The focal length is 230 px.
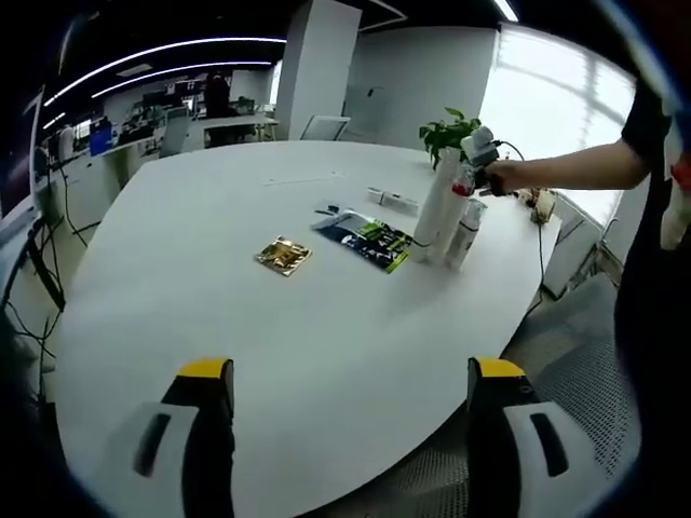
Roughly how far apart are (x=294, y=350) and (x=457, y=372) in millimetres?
178

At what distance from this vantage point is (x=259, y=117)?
2.474 metres

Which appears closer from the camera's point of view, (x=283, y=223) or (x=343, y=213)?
(x=283, y=223)

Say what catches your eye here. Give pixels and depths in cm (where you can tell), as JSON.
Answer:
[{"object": "flat packet", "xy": [367, 237], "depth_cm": 38.8}, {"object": "table", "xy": [216, 291], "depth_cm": 24.5}, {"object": "black short sleeve", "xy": [650, 119]}]

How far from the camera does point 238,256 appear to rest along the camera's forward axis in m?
0.303

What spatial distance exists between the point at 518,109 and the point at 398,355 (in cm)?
267.3

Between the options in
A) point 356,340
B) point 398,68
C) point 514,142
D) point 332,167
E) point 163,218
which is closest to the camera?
point 356,340

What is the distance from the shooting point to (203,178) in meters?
0.523

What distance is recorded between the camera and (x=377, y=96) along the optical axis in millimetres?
2794

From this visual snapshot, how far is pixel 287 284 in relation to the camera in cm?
27.9

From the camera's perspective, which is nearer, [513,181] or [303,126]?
[513,181]

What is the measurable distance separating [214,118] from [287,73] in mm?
1632

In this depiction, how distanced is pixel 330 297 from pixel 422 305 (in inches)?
4.77

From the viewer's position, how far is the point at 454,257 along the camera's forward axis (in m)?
0.350

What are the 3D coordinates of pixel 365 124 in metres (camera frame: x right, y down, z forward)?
(0.244, -2.105, 3.157)

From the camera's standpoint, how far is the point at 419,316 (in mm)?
271

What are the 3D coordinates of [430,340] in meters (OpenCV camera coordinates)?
(0.094, 0.097, 0.244)

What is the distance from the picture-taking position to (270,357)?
19.7 cm
